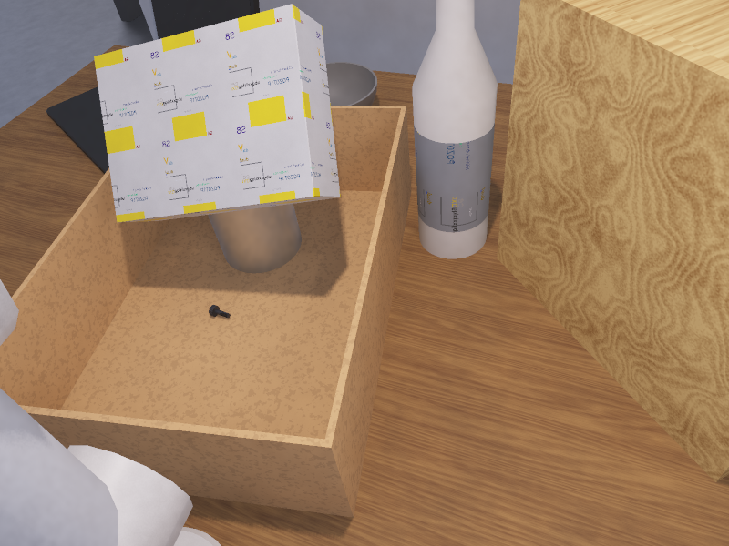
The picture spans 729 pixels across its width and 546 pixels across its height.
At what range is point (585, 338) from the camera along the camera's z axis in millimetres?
523

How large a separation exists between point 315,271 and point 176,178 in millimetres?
184

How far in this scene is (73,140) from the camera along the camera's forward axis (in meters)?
0.865

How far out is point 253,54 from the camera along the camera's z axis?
47.4cm

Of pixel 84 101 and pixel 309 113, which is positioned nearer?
pixel 309 113

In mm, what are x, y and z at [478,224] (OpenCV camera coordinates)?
(120, -51, 600)

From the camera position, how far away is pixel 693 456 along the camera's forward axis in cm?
44.9

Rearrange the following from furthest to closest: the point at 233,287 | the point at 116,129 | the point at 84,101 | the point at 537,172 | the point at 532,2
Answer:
the point at 84,101, the point at 233,287, the point at 116,129, the point at 537,172, the point at 532,2

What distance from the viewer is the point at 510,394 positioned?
507mm

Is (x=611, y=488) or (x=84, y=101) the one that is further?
(x=84, y=101)

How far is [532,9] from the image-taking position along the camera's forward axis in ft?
1.358

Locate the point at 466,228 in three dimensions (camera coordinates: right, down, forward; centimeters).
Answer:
(10.6, -4.6, 59.5)

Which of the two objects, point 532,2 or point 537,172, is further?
point 537,172

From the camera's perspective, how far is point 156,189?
522mm

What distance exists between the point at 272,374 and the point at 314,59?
288 mm

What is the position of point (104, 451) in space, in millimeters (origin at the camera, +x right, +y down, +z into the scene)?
(-140, 96, 308)

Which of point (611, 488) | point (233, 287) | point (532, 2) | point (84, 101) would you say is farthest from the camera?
point (84, 101)

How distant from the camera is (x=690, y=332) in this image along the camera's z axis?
0.399 meters

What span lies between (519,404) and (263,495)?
0.228 metres

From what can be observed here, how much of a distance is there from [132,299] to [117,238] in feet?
0.227

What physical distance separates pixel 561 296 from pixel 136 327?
43.1 cm

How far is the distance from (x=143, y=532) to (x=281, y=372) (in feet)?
0.830

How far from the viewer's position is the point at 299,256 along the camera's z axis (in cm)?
65.0
